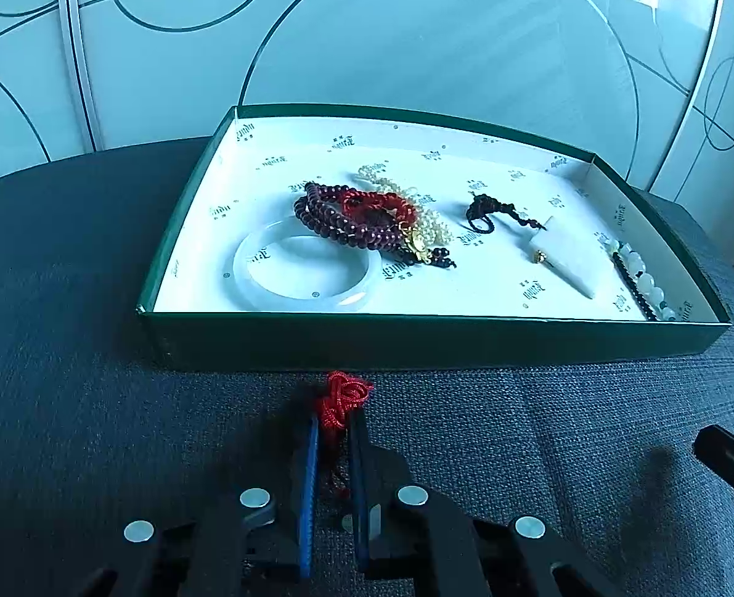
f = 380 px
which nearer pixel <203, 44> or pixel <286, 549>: pixel <286, 549>
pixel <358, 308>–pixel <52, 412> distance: 0.144 m
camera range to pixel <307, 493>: 0.077 m
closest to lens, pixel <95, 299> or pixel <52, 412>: pixel <52, 412>
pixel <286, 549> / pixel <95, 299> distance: 0.159 m
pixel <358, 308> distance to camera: 0.167 m
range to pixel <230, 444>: 0.119 m
